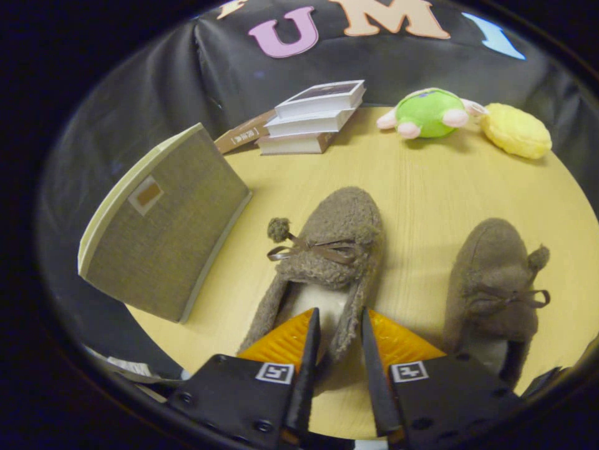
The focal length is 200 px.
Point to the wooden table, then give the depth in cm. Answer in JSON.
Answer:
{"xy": [426, 180], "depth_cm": 25.2}

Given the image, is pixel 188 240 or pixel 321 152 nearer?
pixel 188 240

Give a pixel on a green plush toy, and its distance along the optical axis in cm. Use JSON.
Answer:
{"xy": [429, 113], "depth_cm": 24.8}

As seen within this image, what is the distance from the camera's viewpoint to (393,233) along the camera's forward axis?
221mm

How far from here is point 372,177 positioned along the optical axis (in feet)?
0.967

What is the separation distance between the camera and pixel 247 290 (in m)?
0.242

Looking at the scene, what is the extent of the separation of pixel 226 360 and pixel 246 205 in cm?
30.8

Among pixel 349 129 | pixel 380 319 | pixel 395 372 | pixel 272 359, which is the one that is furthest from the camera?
pixel 349 129

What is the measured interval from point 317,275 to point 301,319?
3.8 cm

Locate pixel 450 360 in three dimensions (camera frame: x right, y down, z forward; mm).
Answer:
(58, 65, 49)

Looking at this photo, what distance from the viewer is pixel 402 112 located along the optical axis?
291 millimetres

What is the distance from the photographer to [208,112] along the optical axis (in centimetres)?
82.6

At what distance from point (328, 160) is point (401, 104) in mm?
199

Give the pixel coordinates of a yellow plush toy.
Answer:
(516, 132)

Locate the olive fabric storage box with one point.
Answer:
(163, 231)

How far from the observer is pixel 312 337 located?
102 millimetres

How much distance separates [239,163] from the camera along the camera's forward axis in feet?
1.602

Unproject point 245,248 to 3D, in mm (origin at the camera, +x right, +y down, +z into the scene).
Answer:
(-79, 38, 289)

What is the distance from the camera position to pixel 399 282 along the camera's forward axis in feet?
0.601

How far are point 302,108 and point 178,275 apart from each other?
405mm

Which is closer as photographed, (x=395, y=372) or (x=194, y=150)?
(x=395, y=372)
